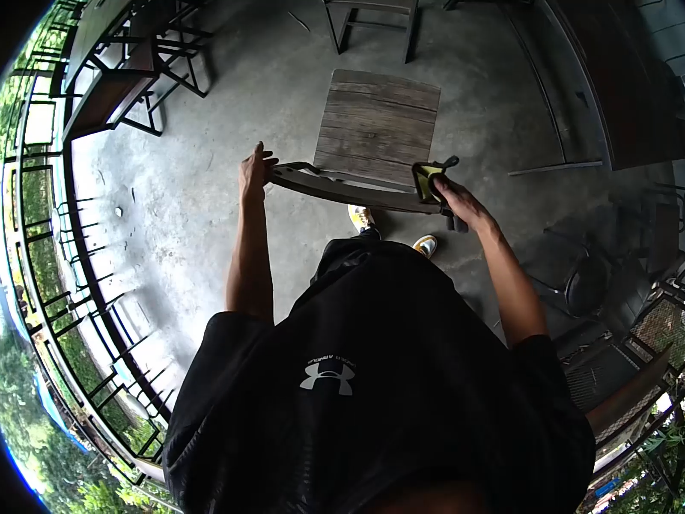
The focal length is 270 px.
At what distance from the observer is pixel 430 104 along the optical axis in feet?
2.501

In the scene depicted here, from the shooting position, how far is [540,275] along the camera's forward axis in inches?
46.36

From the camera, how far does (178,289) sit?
1666 mm

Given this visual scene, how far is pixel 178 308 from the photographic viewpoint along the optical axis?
1.714 m

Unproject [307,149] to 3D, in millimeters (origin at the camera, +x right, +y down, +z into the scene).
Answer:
(-195, -571, 1323)

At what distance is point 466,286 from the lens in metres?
1.363

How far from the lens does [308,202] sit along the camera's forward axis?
4.459 feet

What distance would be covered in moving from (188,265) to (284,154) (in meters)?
0.976

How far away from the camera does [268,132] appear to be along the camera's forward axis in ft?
4.269

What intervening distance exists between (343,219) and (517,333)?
1086 mm

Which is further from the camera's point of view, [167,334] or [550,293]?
[167,334]

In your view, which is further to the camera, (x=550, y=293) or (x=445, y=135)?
(x=445, y=135)

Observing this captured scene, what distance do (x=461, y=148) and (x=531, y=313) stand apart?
3.582 feet

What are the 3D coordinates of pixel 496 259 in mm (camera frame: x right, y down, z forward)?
(244, 3, 369)

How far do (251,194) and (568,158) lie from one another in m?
1.560

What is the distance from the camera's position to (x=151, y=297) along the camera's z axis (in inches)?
68.33

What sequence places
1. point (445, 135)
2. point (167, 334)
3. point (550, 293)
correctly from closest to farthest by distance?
point (550, 293) → point (445, 135) → point (167, 334)

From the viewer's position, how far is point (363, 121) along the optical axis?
0.813 meters

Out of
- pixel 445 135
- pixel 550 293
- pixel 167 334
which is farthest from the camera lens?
pixel 167 334

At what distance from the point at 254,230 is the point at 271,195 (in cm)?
103.2

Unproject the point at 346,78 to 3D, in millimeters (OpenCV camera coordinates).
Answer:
(0, -634, 785)

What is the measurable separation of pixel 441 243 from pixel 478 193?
1.101ft

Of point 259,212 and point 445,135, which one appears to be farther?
point 445,135
